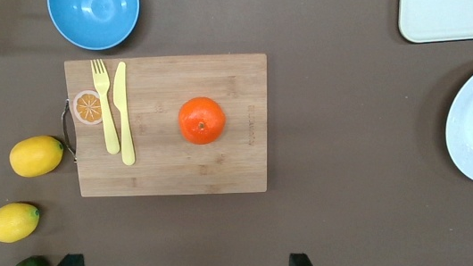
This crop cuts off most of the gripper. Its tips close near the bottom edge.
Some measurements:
* **fingertips to the orange at (202, 117) along approach axis:** 364 mm
* **Up/down to aim the gripper at the orange at (202, 117) (camera frame):** up
